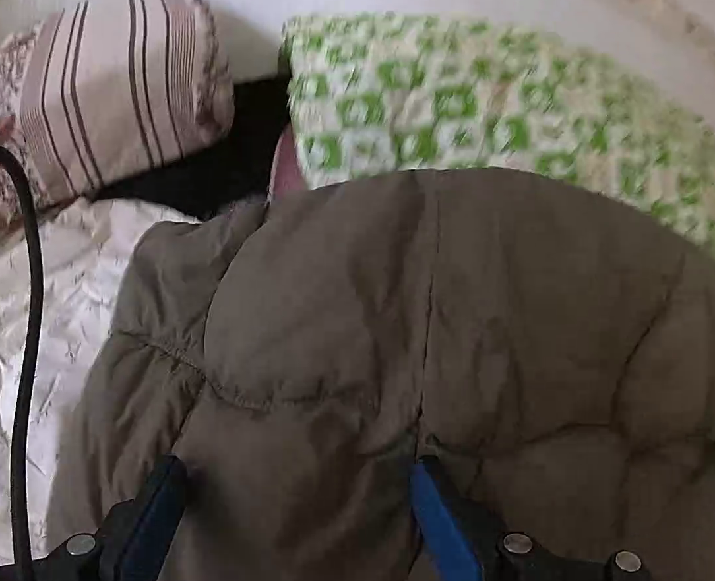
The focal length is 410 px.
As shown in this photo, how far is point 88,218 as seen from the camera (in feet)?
1.331

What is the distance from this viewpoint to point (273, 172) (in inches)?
19.36

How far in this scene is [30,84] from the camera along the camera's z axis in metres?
0.308

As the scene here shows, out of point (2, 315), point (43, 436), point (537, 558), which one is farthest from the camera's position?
point (2, 315)

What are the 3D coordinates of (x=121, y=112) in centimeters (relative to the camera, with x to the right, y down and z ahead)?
(-23.8, -20.2, 35.1)

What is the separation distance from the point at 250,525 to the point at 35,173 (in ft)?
1.504

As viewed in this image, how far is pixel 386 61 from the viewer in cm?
36.5

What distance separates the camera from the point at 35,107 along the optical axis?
0.302 metres

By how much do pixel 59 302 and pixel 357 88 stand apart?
376mm

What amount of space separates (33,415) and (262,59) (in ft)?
1.969

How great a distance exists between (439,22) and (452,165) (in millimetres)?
192

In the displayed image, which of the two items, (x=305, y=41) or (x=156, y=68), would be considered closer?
(x=156, y=68)

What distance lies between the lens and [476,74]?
0.359 meters

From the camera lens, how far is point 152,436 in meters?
0.113

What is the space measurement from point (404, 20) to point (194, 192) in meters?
0.336

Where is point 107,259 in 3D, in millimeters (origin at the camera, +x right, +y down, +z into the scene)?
(-280, -45, 399)

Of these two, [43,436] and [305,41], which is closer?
[43,436]

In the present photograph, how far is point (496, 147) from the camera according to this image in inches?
14.29

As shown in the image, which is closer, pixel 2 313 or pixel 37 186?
pixel 2 313

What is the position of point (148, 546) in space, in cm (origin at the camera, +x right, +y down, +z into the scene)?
(-4.5, 5.5, 6.7)

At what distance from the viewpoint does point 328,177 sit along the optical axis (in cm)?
38.0

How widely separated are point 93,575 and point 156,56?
1.478 feet

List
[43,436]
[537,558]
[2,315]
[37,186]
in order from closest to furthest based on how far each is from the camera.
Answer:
1. [537,558]
2. [43,436]
3. [2,315]
4. [37,186]
